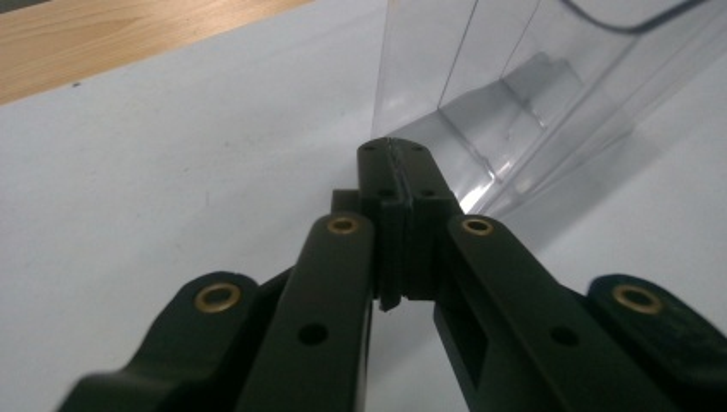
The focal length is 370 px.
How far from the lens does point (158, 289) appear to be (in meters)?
0.134

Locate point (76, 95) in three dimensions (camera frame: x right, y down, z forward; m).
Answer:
(-0.133, -0.051, 0.172)

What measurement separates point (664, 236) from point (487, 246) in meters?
0.132

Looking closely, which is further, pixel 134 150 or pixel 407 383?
pixel 134 150

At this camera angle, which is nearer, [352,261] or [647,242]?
[352,261]

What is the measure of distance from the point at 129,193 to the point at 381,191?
11.5 cm

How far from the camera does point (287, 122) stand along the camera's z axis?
0.566ft

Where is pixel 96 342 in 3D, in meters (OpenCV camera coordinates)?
(-0.089, 0.046, 0.124)

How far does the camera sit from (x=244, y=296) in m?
0.065

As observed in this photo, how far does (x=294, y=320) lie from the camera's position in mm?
57

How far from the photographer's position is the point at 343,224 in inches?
3.33

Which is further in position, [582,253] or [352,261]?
[582,253]

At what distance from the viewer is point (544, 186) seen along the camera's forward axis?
0.165m

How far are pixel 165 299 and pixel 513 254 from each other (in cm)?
11.9

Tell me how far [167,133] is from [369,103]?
94mm

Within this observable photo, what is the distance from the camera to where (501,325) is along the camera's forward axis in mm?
58

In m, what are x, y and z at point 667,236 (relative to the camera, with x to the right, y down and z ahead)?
(0.130, 0.013, 0.156)

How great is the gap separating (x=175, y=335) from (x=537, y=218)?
14.5cm

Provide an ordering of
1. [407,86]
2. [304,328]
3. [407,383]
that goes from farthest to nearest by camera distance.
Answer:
[407,86] → [407,383] → [304,328]

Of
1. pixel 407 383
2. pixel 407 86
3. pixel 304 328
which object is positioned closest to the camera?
pixel 304 328

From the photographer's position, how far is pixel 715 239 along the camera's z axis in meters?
0.157

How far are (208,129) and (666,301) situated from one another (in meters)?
0.168

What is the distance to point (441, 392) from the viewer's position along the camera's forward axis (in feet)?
0.413
